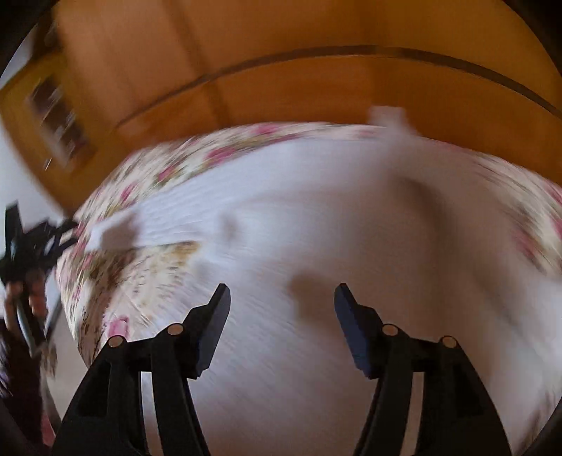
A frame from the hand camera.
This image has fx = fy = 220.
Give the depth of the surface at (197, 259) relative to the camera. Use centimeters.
About 24 centimeters
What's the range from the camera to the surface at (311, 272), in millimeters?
About 187 millimeters
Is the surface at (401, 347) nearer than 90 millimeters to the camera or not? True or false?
True
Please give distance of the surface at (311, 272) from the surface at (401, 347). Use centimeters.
About 13 centimeters
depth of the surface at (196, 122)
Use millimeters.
About 531 millimeters
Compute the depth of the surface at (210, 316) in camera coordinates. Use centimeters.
About 9 centimeters
